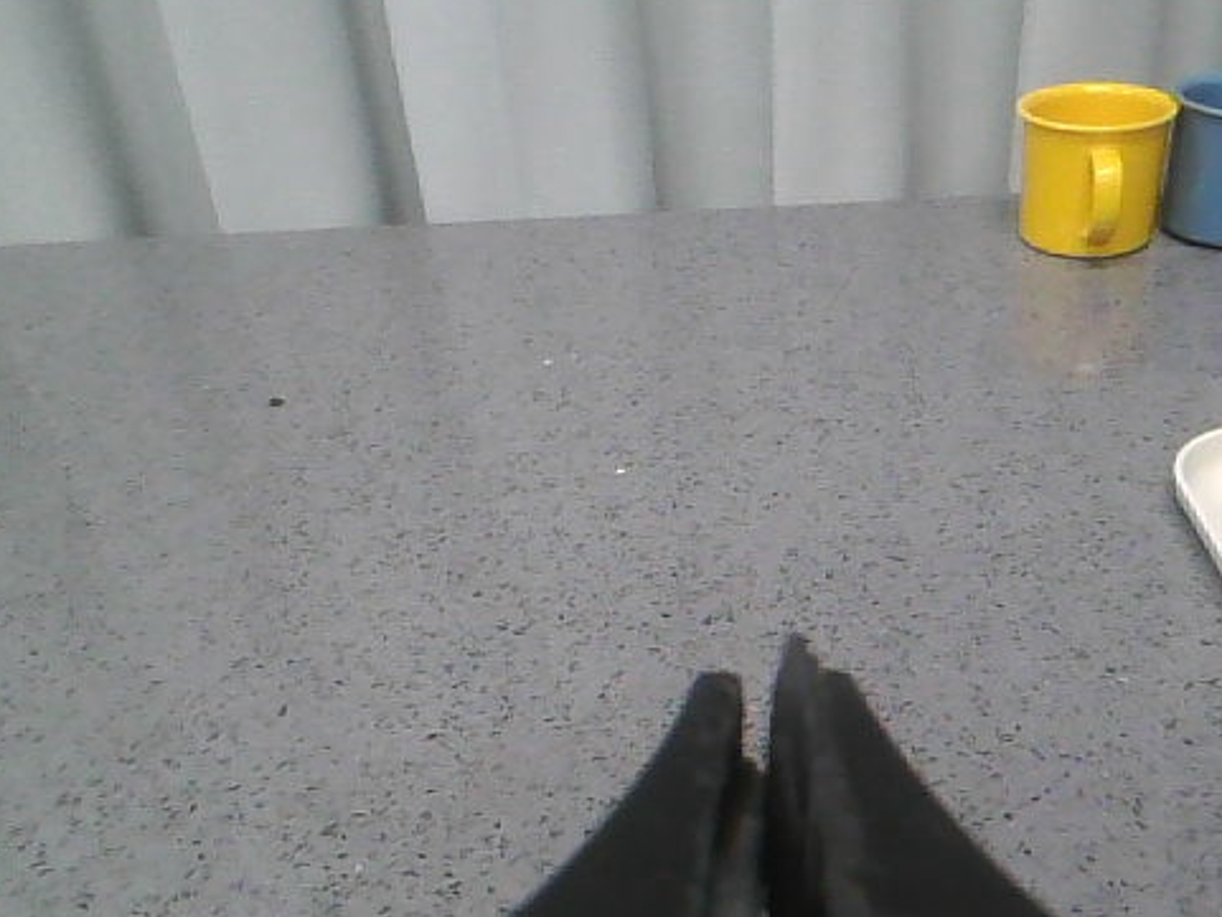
- Where should a robot be, right or left of the yellow mug, to push it away from the side edge of the picture it's nearest?
- Right.
- Suppose you stand behind the camera facing the same way. Which shoulder, right or left, is the yellow mug closer to?
- Right.
